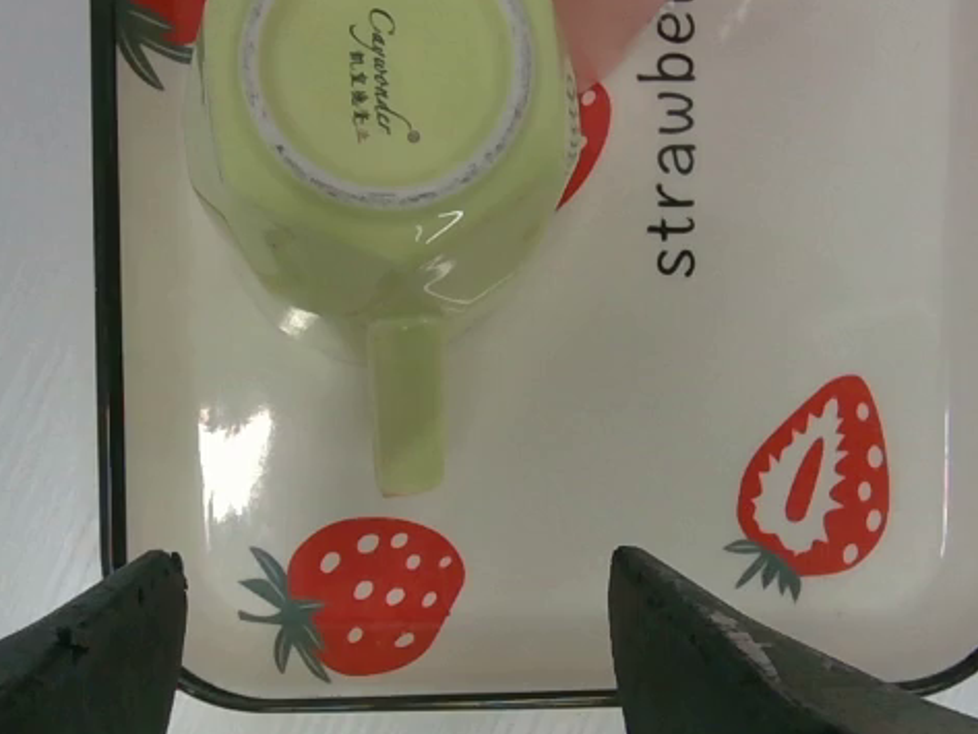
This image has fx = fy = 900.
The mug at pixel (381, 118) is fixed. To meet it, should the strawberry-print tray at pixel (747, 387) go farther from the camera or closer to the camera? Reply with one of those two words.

closer

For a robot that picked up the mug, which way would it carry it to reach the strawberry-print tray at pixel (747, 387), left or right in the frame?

right

